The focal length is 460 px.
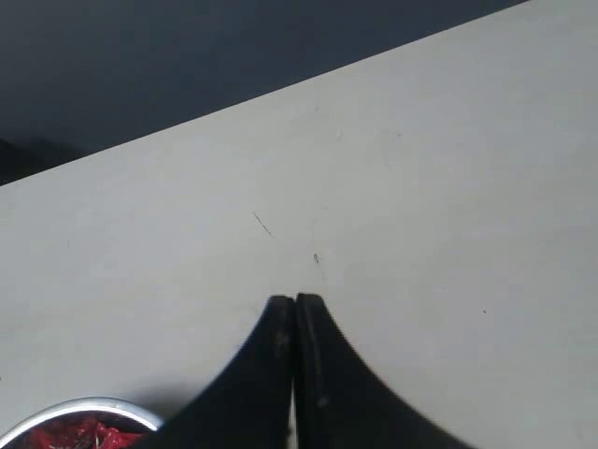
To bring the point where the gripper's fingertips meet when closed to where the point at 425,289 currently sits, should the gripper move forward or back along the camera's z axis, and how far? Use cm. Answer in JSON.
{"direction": "forward", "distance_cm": 17.8}

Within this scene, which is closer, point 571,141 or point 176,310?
point 571,141

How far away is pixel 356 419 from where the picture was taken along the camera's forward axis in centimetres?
6.5

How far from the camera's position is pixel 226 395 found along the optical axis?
7.3 centimetres

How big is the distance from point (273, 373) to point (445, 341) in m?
0.228

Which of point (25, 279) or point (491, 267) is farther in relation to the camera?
point (25, 279)

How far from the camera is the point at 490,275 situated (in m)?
0.289

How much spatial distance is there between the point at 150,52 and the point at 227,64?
0.113m

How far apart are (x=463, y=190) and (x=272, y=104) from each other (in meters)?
0.185

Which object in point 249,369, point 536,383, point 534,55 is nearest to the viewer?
point 249,369

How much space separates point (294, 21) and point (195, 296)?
447mm

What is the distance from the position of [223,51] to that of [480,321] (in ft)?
1.823

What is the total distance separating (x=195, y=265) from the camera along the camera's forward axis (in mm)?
364

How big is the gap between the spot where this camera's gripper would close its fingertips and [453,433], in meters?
0.189

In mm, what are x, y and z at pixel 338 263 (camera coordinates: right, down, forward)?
(29, 41, 325)

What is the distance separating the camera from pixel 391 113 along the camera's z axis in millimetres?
366

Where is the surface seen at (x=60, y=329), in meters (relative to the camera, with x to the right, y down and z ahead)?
(-0.194, 0.102, 0.380)

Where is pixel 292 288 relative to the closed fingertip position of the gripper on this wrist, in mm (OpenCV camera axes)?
(-3, 27, 208)

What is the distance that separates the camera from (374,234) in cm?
32.6

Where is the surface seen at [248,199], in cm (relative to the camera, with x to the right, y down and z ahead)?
(-4.0, -0.5, 37.5)

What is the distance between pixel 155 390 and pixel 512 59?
0.358 m

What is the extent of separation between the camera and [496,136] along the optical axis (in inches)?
12.93

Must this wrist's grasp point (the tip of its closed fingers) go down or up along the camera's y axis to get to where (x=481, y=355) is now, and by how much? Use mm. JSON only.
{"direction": "down", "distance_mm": 56}

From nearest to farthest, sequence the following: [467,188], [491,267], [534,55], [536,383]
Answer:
1. [536,383]
2. [491,267]
3. [467,188]
4. [534,55]

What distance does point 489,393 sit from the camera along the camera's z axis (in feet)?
0.858

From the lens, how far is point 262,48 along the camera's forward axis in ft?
2.255

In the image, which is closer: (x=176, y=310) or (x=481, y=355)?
(x=481, y=355)
